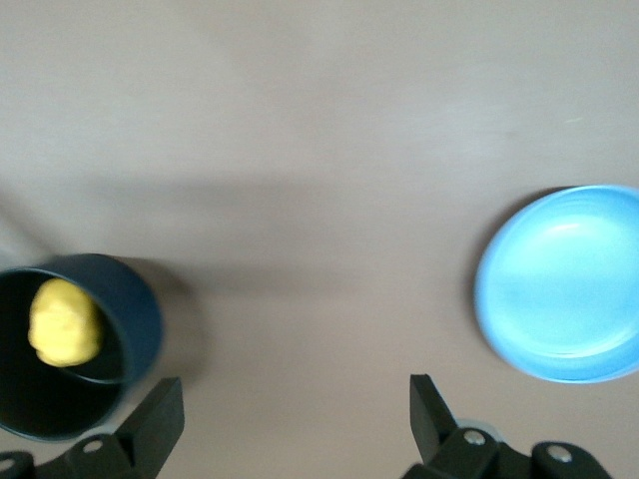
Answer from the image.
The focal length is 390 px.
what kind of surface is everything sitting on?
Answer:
It's a plain, smooth, light greyish-beige surface.
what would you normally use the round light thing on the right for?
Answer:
Holding or serving food
distance gripper fingertips→the pot at pixel column 140, row 319?
Answer:
273 mm
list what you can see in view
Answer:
Dark blue cup-like container, yellow lump, light blue dish, black gripper fingers
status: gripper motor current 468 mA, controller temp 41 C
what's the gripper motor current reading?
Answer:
468 mA
